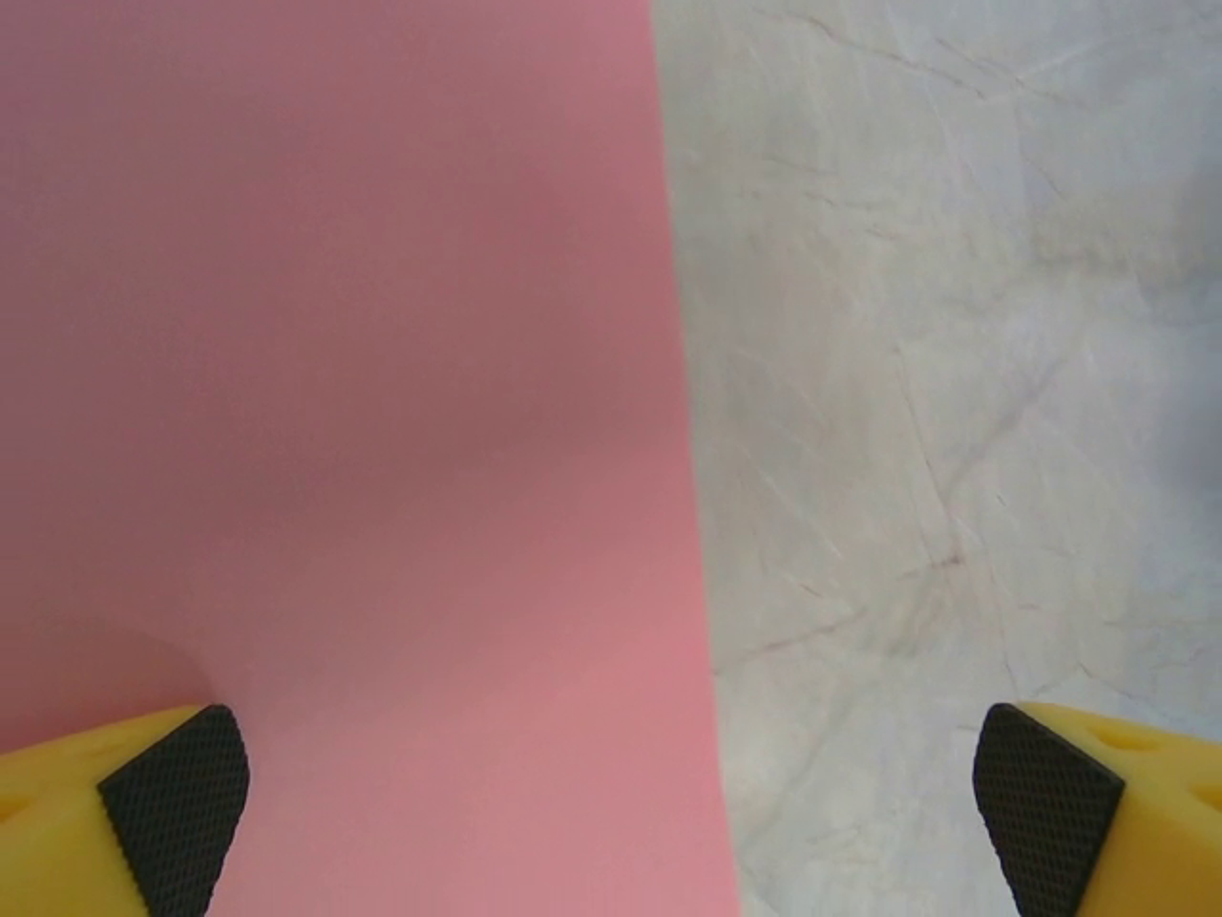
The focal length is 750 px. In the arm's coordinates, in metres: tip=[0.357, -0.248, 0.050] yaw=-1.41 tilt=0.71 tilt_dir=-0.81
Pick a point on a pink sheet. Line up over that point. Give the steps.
Pink sheet: at (346, 476)
Spot straight below the gripper: (492, 674)
Offset right in the picture: about -0.021 m
Offset up in the picture: about 0.033 m
Picture right, in the arm's axes = (cos(yaw), sin(yaw)) = (cos(-1.41), sin(-1.41)) = (0.160, -0.987)
Picture up, in the arm's axes = (-sin(yaw), cos(yaw)) = (0.987, 0.160)
Move = offset right * picture right + offset up * picture up = -0.021 * (0.160, -0.987) + 0.033 * (0.987, 0.160) = (0.029, 0.026) m
Goal = tip + move = (0.357, -0.248) + (0.029, 0.026) = (0.386, -0.222) m
Length of the move = sqrt(0.029^2 + 0.026^2) = 0.039 m
Lined up before the move (within 0.02 m)? 0.039 >= 0.02, so no
